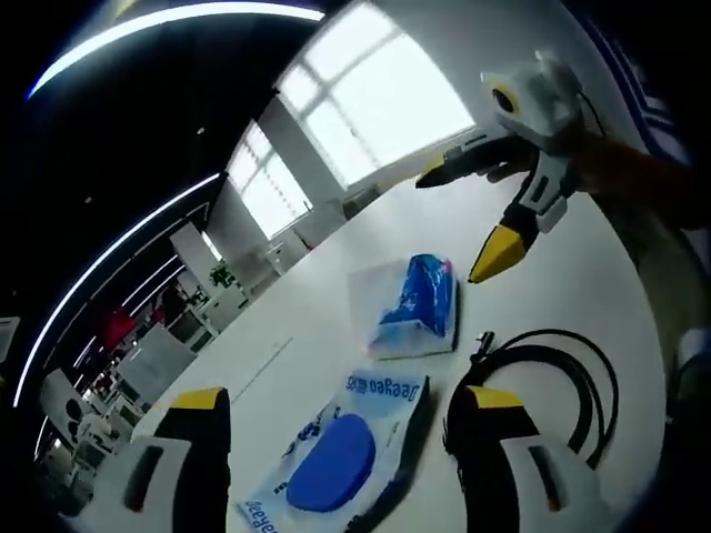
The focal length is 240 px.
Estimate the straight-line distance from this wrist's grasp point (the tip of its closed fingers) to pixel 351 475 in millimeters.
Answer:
104

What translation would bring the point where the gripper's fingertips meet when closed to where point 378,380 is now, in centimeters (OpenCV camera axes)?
(2.9, 4.4, 8.9)

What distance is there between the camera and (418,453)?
14.9 centimetres

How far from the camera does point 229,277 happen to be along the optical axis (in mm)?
3231

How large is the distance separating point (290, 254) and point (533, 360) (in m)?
3.488

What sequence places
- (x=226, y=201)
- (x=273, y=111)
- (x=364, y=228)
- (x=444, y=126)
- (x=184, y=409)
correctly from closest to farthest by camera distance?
(x=184, y=409), (x=364, y=228), (x=444, y=126), (x=273, y=111), (x=226, y=201)

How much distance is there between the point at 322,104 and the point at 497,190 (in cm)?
250.2

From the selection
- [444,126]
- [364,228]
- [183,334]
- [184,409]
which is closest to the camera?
[184,409]

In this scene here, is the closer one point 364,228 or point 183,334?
point 364,228

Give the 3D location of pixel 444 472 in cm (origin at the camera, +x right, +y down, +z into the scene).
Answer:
(7.0, 14.1, 12.2)

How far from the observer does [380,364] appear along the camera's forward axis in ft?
0.884

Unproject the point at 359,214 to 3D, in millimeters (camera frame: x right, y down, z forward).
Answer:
(48, -392, 1325)

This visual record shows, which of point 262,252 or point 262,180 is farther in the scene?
point 262,180

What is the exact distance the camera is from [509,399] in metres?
0.074

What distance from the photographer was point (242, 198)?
4.284 m

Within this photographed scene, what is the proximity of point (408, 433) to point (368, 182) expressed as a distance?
2622 millimetres

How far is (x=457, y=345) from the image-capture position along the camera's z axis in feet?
0.736

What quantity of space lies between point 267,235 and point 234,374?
14.882 ft

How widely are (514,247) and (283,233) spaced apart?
4189mm

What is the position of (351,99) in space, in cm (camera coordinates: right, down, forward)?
(0.7, -190.4, 190.2)

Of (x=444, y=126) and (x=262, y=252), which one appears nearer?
(x=444, y=126)

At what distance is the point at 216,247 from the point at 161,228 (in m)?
1.954

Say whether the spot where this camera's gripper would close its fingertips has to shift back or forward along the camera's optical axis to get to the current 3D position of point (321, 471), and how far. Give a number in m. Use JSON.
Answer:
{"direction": "forward", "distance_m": 0.033}

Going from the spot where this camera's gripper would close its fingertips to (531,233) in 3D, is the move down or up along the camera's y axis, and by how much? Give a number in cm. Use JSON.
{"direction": "up", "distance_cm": 8.4}

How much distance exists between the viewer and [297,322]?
517 mm

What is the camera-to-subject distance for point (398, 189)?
1.383 m

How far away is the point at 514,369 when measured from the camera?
15.9 centimetres
